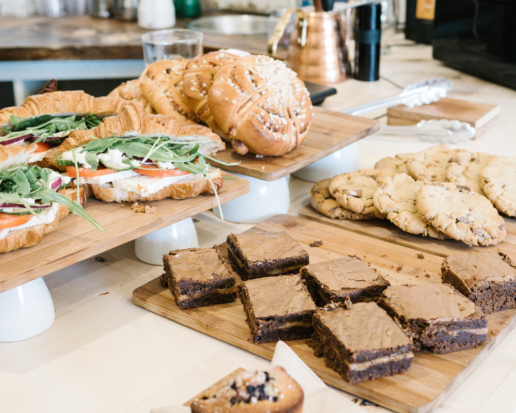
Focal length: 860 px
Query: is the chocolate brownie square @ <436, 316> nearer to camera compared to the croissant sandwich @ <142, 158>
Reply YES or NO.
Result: YES
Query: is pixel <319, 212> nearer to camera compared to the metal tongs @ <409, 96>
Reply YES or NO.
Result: YES
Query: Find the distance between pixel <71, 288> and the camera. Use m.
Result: About 0.748 m
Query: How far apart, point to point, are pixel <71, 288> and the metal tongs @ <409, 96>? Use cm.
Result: About 52.9 cm
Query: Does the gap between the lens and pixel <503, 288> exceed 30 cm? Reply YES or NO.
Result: YES
